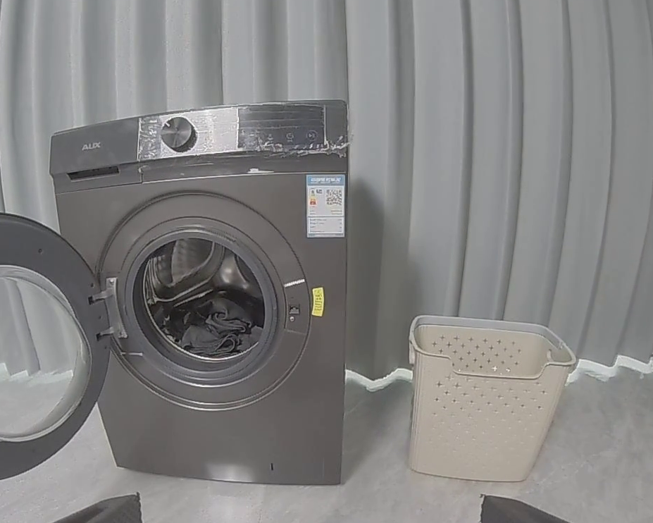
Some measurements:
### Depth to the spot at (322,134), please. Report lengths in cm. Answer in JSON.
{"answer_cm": 61.7}

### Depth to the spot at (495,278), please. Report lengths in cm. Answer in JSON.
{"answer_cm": 125.1}

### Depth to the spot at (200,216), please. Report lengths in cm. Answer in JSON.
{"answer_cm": 65.7}

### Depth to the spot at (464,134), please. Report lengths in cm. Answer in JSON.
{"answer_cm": 114.8}

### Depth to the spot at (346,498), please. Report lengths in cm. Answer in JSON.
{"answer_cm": 75.0}

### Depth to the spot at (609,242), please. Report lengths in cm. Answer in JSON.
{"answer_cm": 122.4}

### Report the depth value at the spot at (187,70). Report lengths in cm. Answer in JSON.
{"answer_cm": 106.0}

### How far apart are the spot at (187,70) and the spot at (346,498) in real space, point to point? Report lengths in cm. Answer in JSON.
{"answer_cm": 130.1}

